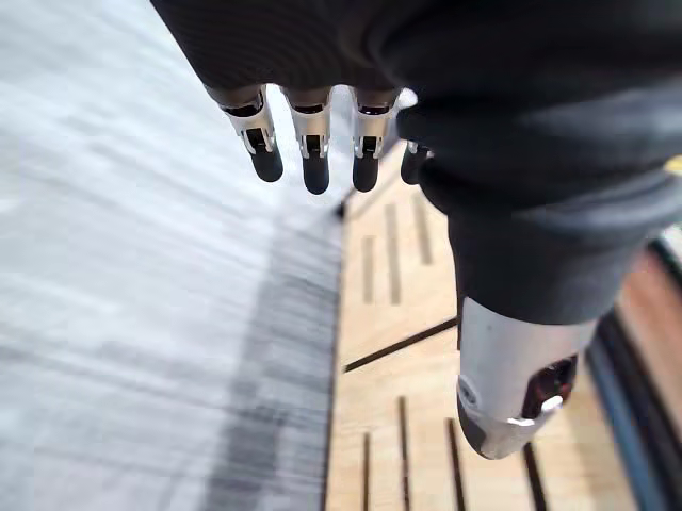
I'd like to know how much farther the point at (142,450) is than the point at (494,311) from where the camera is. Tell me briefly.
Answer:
43.7cm more distance.
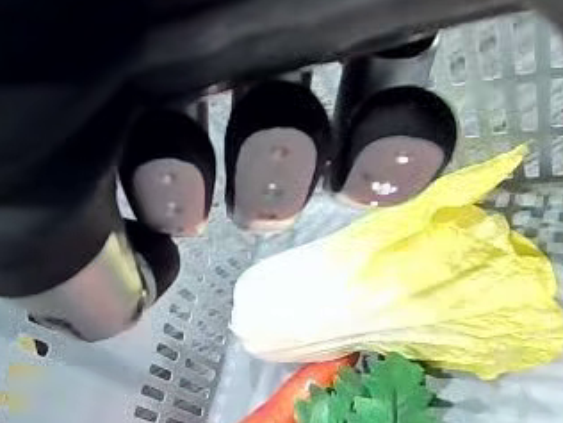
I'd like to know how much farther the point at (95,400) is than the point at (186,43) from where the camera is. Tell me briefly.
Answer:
19.9cm more distance.
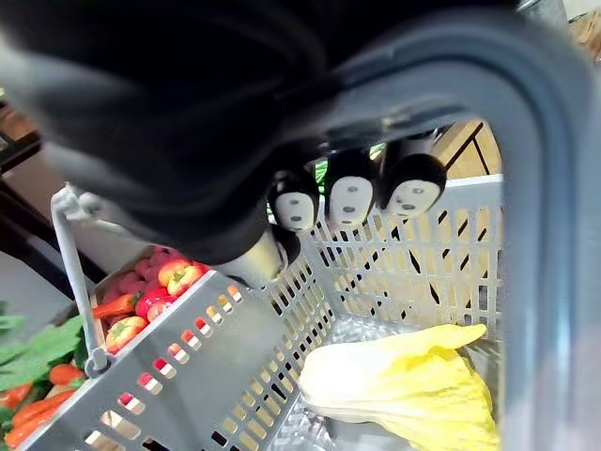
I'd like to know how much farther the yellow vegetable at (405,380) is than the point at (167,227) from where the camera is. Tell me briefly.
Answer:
17.2cm more distance.
